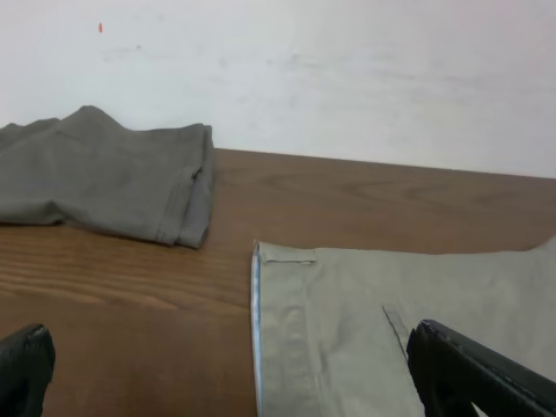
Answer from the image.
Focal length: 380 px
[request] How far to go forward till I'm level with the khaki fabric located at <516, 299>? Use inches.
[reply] About 8.5 inches.
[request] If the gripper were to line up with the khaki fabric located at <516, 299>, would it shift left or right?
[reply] Right.
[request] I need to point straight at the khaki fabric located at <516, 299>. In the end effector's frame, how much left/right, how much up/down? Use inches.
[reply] 10.8 inches right; 6.5 inches down.
